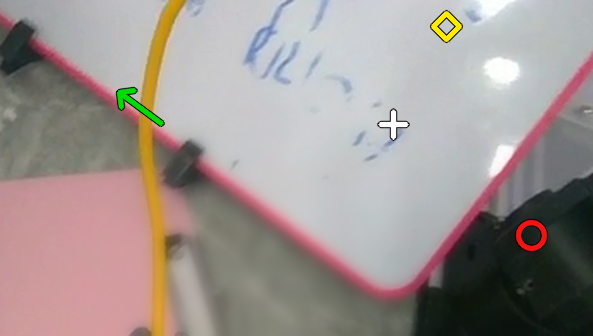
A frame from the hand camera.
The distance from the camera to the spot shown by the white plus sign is 46.9 centimetres.
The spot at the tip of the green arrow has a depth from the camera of 50.7 centimetres.
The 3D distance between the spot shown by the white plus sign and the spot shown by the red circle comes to 10.4 centimetres.
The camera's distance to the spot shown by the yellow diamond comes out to 46.2 centimetres.
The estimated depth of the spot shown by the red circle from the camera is 42.9 centimetres.
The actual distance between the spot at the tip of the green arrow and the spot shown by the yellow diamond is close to 21.7 centimetres.
